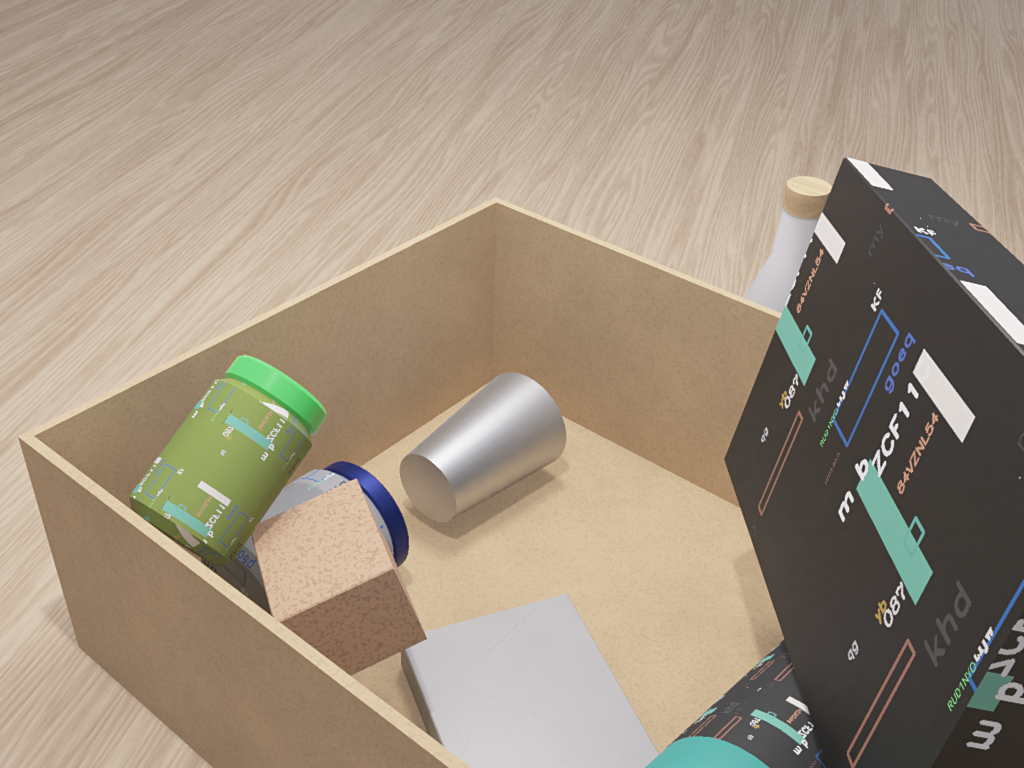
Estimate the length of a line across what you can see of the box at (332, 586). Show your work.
Actual span ≈ 9.7 cm
Edges: (296, 506), (369, 666)
Span in pixels = √((369 − 296)² + (666 − 506)²) = 176 px
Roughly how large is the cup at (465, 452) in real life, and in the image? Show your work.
Actual span ≈ 12.5 cm
Edges: (404, 488), (554, 402)
Span in pixels = √((554 − 404)² + (488 − 402)²) = 173 px
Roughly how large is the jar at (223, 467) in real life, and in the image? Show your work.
Actual span ≈ 10.3 cm
Edges: (173, 540), (286, 376)
Span in pixels = √((286 − 173)² + (540 − 376)²) = 199 px
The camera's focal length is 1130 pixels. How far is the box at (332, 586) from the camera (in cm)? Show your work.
Distance = focal length × actual span ÷ span in pixels = 1130 × 9.7 ÷ 176 = 62.3 cm
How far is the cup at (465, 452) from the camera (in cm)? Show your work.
Distance = focal length × actual span ÷ span in pixels = 1130 × 12.5 ÷ 173 = 81.6 cm
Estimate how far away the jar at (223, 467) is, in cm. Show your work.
Distance = focal length × actual span ÷ span in pixels = 1130 × 10.3 ÷ 199 = 58.5 cm
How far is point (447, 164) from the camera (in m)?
1.314
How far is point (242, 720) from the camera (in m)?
0.582
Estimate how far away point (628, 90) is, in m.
1.520
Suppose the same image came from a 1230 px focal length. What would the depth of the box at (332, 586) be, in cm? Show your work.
Distance = focal length × actual span ÷ span in pixels = 1230 × 9.7 ÷ 176 = 67.8 cm
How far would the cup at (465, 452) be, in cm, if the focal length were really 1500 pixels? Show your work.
Distance = focal length × actual span ÷ span in pixels = 1500 × 12.5 ÷ 173 = 108.4 cm
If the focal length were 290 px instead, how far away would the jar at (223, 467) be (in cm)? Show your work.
Distance = focal length × actual span ÷ span in pixels = 290 × 10.3 ÷ 199 = 15.0 cm
